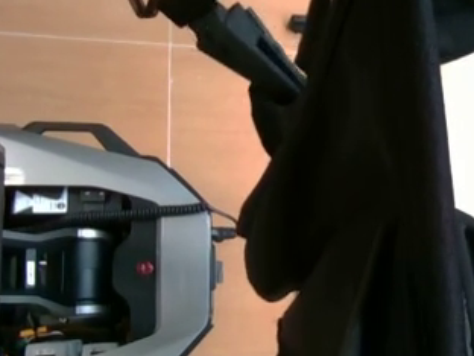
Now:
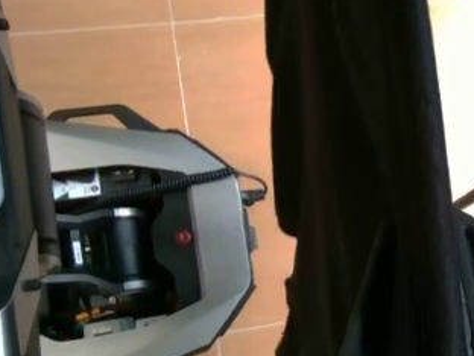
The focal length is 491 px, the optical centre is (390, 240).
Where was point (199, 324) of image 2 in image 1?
out of view
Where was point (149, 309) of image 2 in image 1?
[100, 335]
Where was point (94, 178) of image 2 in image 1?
[63, 196]
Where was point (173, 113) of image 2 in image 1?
[156, 135]
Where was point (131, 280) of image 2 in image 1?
[85, 304]
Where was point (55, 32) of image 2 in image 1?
[48, 37]
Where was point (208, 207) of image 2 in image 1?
[176, 241]
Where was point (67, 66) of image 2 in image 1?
[55, 72]
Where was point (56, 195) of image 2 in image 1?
[20, 207]
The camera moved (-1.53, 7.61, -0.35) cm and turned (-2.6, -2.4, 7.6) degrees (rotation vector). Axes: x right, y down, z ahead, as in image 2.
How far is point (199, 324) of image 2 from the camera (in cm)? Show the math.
Match in image 1: out of view, so can't triangulate
Estimated depth ≈ 91.2 cm
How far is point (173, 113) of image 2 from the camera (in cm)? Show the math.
Match in image 1: (156, 135)
Lens distortion: small
Without the rotation = (156, 135) rotated by (2.6, 2.4, -7.6) degrees = (166, 144)
Shift in y = 144 - 113 = 31 px
Pixels from centre = 144 - 240 = -96 px
Depth = (focal length * move down - pixels from centre * move ahead) / shift = (491 * 7.61 - (-96) * (-0.35)) / 31 = (3736.51 - 33.6) / 31 = 3702.91 / 31 = 119.4 cm
